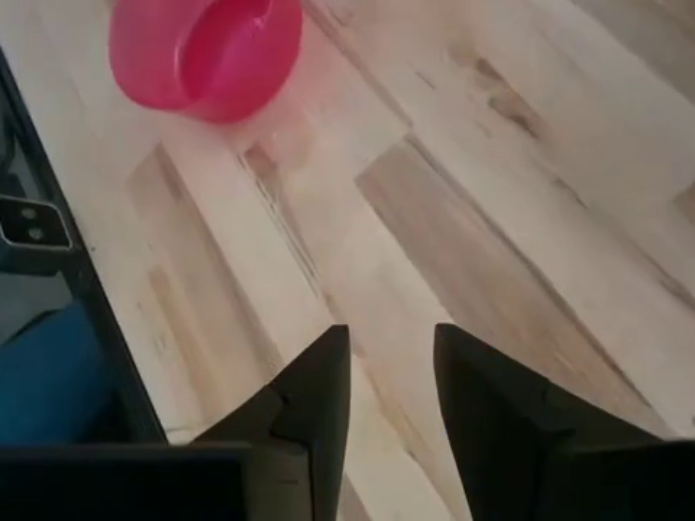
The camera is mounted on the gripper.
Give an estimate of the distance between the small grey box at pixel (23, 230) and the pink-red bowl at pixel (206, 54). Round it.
Looks like 16 cm.
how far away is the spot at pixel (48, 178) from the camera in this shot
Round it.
36 cm, roughly.
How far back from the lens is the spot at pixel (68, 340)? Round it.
Its depth is about 72 cm.
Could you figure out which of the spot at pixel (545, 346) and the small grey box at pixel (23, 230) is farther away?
I'd go with the small grey box at pixel (23, 230).
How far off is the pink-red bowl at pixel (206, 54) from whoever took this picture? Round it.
30 cm or so.
